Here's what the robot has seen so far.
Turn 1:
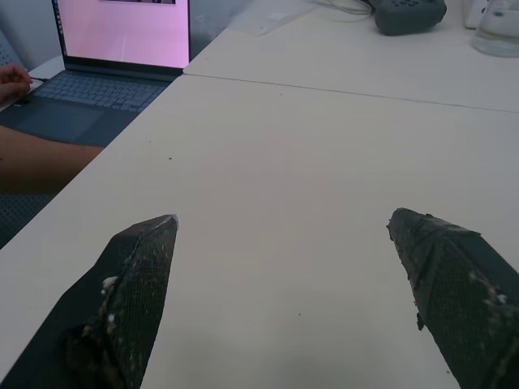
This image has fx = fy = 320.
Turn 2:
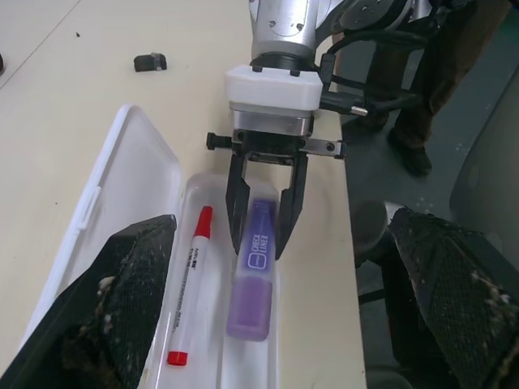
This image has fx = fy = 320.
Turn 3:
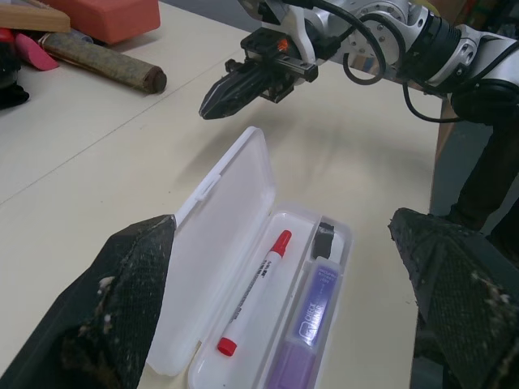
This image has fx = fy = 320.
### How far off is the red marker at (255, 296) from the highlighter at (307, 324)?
Close to 4.7 centimetres.

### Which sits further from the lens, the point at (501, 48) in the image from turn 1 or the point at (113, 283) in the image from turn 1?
The point at (501, 48) in the image from turn 1 is the farther one.

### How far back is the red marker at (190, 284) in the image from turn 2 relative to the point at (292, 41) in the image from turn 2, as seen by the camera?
The gap is 3.8 centimetres.

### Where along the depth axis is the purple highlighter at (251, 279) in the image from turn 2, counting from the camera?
Approximately 23.5 centimetres.

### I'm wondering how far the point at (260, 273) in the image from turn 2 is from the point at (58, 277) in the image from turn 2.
Somewhere around 13.0 centimetres.

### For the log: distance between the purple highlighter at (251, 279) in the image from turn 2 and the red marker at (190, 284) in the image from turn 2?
Looks like 4.8 centimetres.

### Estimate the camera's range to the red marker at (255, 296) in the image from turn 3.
That's 26.5 centimetres.

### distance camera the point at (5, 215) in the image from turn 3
Maybe 29.7 centimetres.

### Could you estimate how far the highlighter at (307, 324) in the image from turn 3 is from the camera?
It's roughly 24.7 centimetres from the lens.

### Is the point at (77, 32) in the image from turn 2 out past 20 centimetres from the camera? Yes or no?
yes

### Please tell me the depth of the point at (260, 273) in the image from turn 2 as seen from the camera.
It's 23.7 centimetres away.

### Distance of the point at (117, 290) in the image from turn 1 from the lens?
Depth: 6.1 centimetres.

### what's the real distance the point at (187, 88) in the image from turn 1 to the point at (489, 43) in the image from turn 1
Around 41.2 centimetres.

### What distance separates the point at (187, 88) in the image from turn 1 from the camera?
The camera is 38.3 centimetres from the point at (187, 88) in the image from turn 1.

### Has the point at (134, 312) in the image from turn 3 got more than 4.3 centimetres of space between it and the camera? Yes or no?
yes

